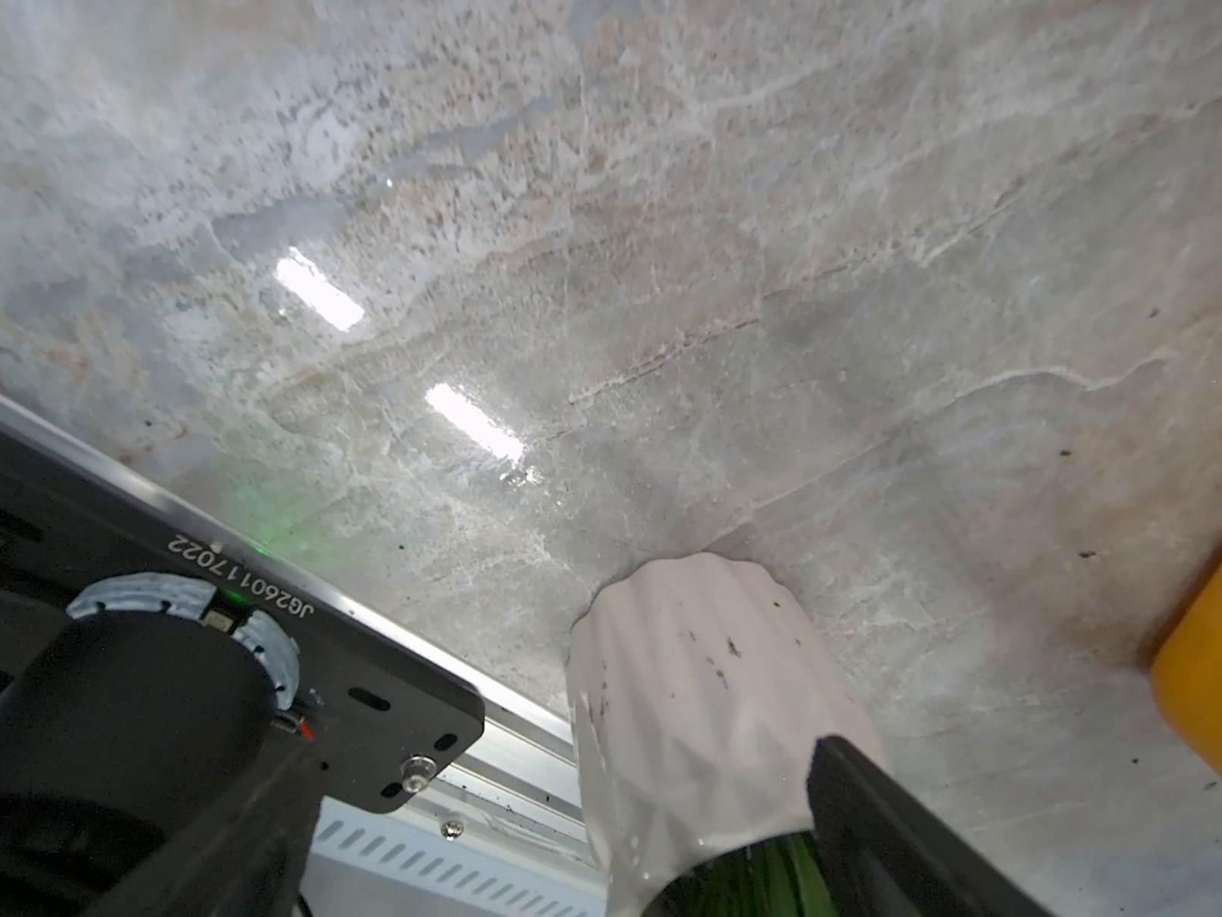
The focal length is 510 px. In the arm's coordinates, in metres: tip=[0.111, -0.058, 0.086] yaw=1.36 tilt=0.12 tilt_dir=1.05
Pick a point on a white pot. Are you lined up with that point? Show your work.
White pot: pixel (707, 685)
Where the gripper would land: (539, 515)
Error right in the picture ≈ 0.043 m
Error up in the picture ≈ -0.027 m
Picture right, in the arm's axes = (cos(yaw), sin(yaw)) = (cos(1.36), sin(1.36)) = (0.209, 0.978)
Picture up, in the arm's axes = (-sin(yaw), cos(yaw)) = (-0.978, 0.209)
Move = error right × picture right + error up × picture up = 0.043 × (0.209, 0.978) + (-0.027) × (-0.978, 0.209) = (0.035, 0.036) m
Goal = tip + move = (0.111, -0.058) + (0.035, 0.036) = (0.146, -0.022) m
Length of the move = √(0.035² + 0.036²) = 0.050 m
Lined up (within 0.02 m)? 0.050 ≥ 0.02, so no
